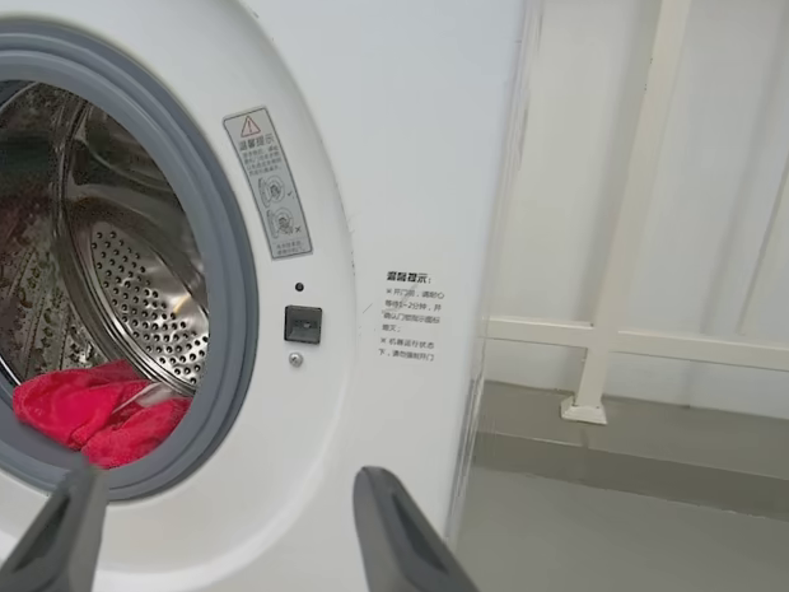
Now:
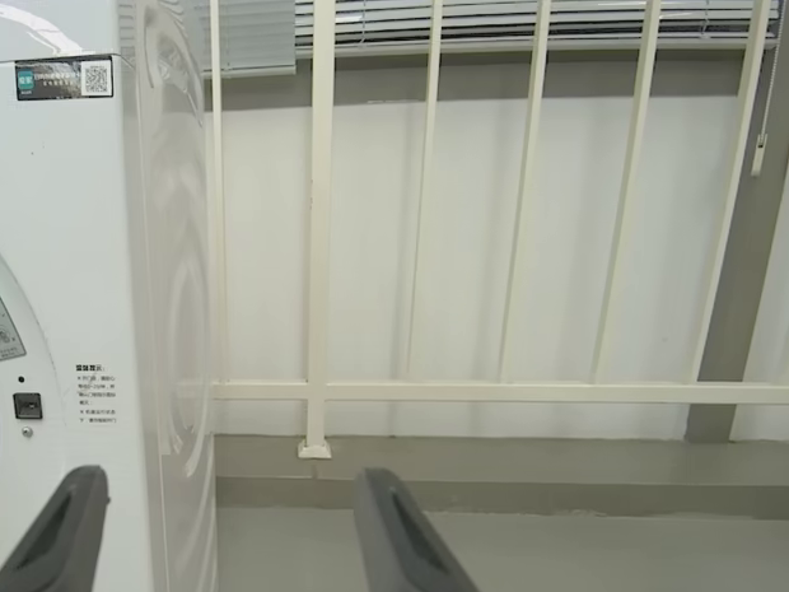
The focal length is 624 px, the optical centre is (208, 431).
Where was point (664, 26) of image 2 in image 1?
out of view
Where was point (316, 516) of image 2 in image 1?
[576, 493]
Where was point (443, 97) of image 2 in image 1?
out of view
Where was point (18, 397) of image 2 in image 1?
[291, 311]
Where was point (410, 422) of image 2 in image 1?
[718, 391]
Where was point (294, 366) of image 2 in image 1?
[571, 303]
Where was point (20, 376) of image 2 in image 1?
[299, 282]
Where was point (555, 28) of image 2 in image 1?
out of view
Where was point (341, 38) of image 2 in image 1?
out of view
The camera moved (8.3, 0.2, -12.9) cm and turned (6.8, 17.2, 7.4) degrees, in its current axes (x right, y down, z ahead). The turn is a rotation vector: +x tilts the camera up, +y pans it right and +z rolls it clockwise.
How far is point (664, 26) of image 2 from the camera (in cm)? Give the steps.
Match in image 1: out of view, so can't triangulate
Depth by eye ≈ 115.5 cm
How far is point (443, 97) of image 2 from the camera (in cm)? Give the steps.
Match in image 1: out of view, so can't triangulate
Depth by eye ≈ 130.5 cm
